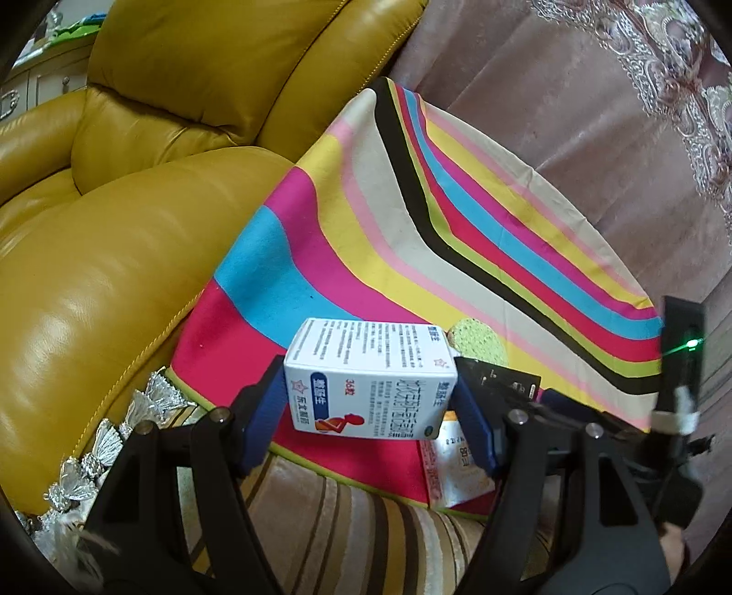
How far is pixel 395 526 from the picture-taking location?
0.12 meters

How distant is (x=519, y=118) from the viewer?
1.442 ft

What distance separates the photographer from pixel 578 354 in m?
0.39

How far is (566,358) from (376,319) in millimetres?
335

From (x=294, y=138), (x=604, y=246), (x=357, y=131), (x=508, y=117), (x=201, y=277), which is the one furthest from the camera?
(x=604, y=246)

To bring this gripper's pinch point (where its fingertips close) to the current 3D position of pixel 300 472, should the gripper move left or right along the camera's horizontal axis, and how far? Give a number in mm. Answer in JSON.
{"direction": "left", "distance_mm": 41}

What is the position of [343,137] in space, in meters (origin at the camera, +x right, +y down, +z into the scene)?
(-0.023, -0.133, 0.225)

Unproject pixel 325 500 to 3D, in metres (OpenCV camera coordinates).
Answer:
(-0.025, 0.118, 0.121)

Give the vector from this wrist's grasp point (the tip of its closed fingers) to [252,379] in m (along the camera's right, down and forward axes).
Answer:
(-0.078, 0.028, 0.040)

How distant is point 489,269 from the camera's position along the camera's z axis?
16.51 inches

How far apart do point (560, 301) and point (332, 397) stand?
1.802 feet

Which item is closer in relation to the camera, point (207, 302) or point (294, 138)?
point (207, 302)

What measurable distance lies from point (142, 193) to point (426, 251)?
33.2cm

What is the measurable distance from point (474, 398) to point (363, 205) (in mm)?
237

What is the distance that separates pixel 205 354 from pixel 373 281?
0.565 feet

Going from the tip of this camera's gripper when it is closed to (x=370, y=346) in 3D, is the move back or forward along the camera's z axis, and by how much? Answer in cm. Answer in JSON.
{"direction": "back", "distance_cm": 1.9}

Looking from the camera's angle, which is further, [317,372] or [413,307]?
[413,307]

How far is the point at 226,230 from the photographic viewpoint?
221mm

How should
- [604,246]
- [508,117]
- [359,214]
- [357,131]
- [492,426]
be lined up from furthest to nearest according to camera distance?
[604,246], [508,117], [359,214], [357,131], [492,426]

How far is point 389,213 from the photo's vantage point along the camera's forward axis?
0.32 m

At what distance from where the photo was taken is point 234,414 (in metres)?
0.07

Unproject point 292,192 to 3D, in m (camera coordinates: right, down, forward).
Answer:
(-0.059, -0.072, 0.201)

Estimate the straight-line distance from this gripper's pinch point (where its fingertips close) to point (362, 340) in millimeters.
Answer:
19

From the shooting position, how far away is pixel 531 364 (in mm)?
309

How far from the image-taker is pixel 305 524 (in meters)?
0.10

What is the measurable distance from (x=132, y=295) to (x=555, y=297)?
630mm

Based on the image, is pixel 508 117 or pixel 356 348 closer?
pixel 356 348
